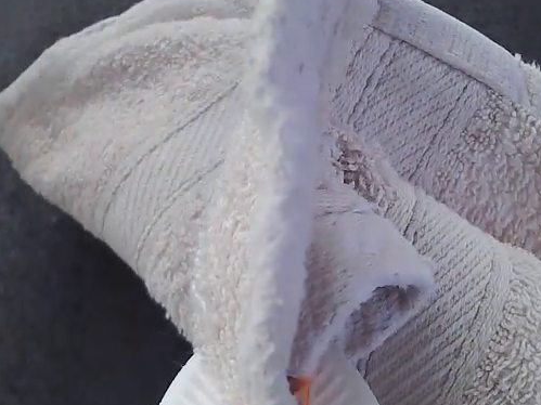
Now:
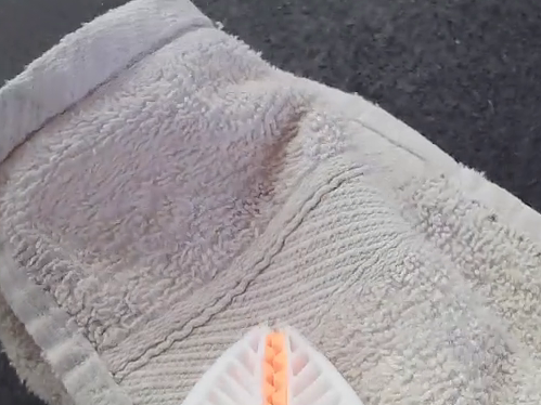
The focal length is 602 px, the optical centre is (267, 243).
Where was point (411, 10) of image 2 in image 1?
out of view
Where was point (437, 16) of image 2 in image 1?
out of view
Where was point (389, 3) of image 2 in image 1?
out of view
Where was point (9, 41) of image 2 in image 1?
out of view
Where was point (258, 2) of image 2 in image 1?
out of view
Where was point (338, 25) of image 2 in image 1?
out of view
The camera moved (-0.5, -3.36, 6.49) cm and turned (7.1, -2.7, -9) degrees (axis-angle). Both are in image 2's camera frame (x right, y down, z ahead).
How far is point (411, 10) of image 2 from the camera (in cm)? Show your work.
In image 1: out of view, so can't triangulate
Estimated depth ≈ 19.2 cm
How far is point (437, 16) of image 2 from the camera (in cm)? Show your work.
In image 1: out of view, so can't triangulate
Estimated depth ≈ 18.7 cm
